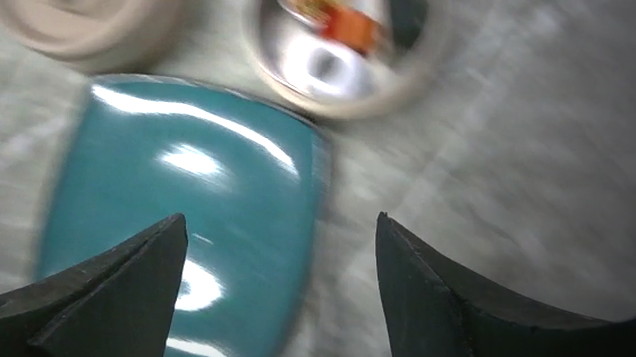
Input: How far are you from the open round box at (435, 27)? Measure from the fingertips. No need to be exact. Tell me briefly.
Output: approx 154mm
